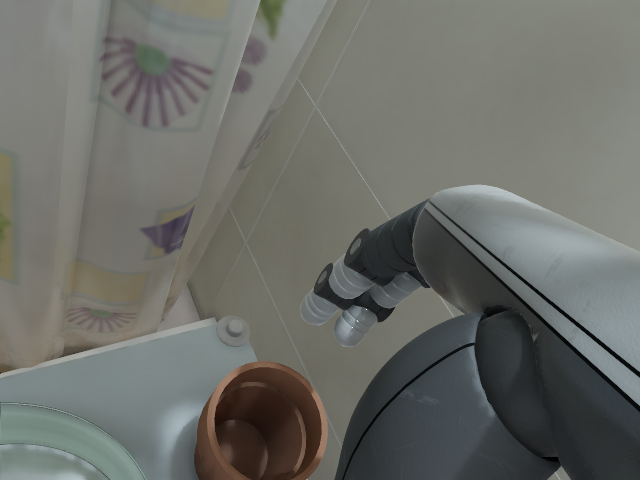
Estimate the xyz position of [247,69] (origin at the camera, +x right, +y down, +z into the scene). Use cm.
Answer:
(-9.1, -21.3, 56.9)

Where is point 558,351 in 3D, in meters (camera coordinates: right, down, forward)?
(0.044, 0.021, 0.085)

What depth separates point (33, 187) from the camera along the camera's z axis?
0.513 metres

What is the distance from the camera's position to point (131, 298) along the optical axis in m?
0.779

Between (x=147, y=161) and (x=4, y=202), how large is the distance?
6.93 inches

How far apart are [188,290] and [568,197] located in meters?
0.976

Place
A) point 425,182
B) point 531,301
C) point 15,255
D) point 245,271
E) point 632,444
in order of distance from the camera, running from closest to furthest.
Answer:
point 632,444 < point 531,301 < point 425,182 < point 15,255 < point 245,271

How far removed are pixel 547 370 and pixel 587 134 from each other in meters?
0.363

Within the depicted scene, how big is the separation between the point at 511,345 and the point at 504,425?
16 millimetres

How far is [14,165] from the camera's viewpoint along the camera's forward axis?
19.32 inches

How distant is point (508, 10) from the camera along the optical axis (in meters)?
0.420

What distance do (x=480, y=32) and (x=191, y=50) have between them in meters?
0.280

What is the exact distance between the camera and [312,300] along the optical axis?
262 millimetres

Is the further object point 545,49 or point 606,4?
point 545,49

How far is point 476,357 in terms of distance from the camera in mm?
99

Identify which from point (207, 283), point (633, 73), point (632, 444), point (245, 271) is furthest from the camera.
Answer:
point (207, 283)

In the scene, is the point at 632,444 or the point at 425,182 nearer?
the point at 632,444

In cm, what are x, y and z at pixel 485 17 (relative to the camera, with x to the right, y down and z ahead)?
(16.0, -21.5, 43.9)

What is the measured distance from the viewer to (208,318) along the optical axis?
3.604 feet

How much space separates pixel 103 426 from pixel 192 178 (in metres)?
0.321

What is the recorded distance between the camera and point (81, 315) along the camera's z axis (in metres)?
0.816

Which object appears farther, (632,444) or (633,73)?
(633,73)

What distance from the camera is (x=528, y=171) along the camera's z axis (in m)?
0.424
